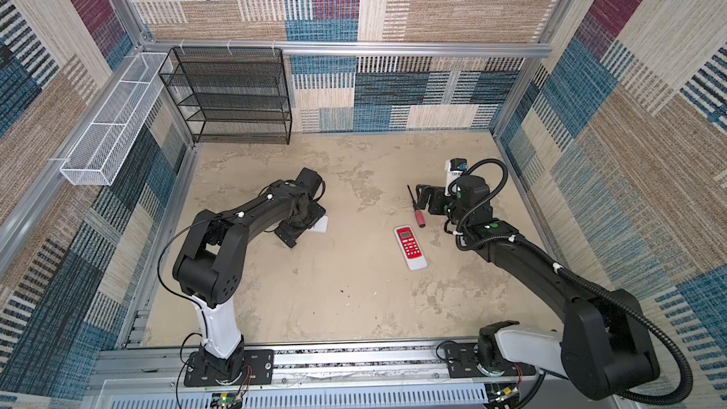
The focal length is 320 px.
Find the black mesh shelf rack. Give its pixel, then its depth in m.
(224, 95), 1.125 m
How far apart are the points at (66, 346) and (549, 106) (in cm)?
138.2
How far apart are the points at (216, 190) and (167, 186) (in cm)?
18.2
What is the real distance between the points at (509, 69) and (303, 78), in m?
0.691
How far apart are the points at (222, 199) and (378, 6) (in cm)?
76.0
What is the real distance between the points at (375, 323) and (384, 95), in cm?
74.2
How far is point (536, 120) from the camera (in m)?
1.040
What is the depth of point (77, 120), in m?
0.721
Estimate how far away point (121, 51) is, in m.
0.883
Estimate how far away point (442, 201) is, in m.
0.785
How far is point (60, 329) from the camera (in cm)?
66.4
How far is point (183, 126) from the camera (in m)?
1.199
